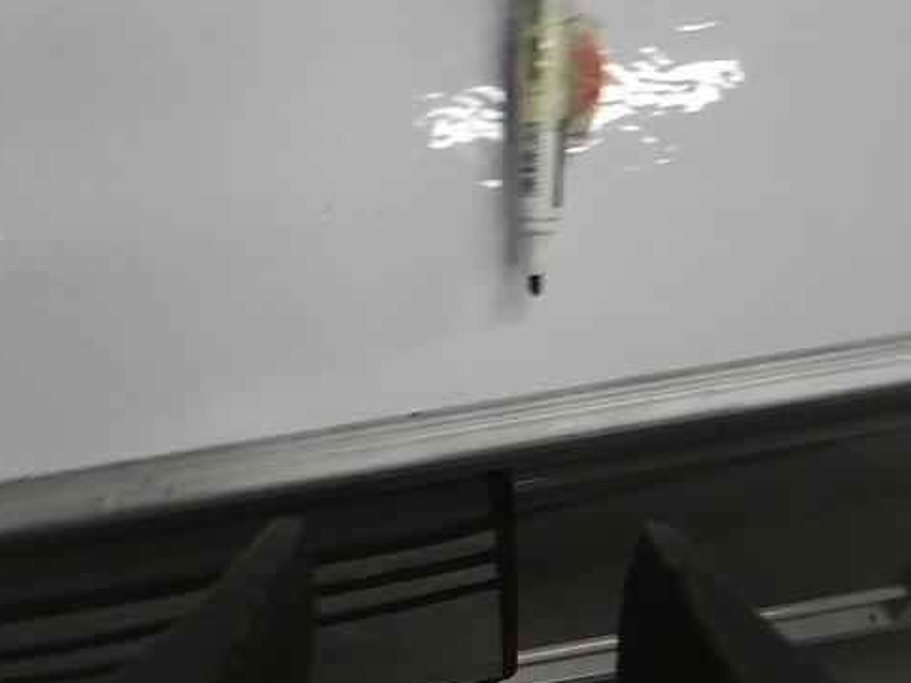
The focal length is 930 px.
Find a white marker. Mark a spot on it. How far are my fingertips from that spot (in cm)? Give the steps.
Where the fingertips would meet: pixel (470, 588), depth: about 11.6 cm
White marker: pixel (541, 57), depth: about 28.8 cm
Forward = object depth - fingertip depth = 28.8 - 11.6 = 17.2 cm
Right of the fingertips: about 2.1 cm
Down from the fingertips: about -11.5 cm
Total distance = sqrt(forward^2 + right^2 + down^2) = sqrt(17.2^2 + 2.1^2 + (-11.5)^2) = 20.8 cm
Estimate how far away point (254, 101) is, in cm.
30.4
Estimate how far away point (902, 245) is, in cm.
34.2
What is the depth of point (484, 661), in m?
0.636
